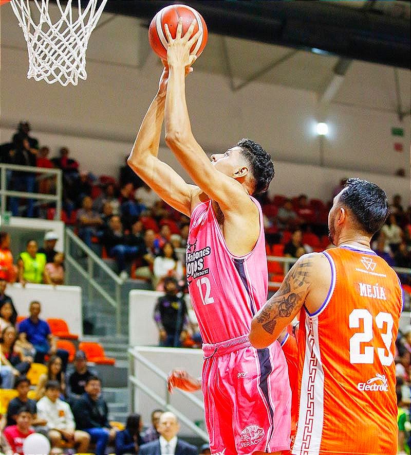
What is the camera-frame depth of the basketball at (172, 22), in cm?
398.6
